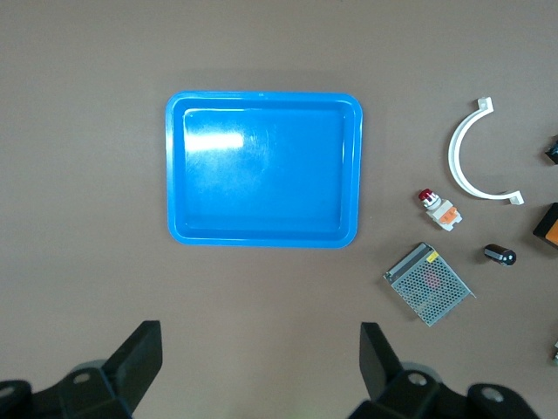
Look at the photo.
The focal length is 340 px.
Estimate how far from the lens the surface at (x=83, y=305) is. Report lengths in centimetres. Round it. It's 65 cm away.
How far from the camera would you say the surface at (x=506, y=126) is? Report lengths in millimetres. I'd say 595 mm.
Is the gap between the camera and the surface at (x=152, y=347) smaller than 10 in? Yes.
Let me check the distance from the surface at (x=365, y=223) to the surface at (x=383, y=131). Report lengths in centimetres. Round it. It comes to 17 cm.
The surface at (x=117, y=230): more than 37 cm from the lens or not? Yes.
